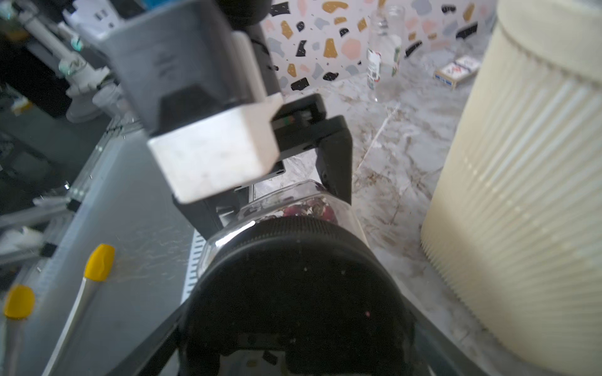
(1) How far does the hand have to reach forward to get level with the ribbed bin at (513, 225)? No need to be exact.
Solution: 6 centimetres
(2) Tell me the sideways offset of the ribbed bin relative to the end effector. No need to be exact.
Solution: Right 15 centimetres
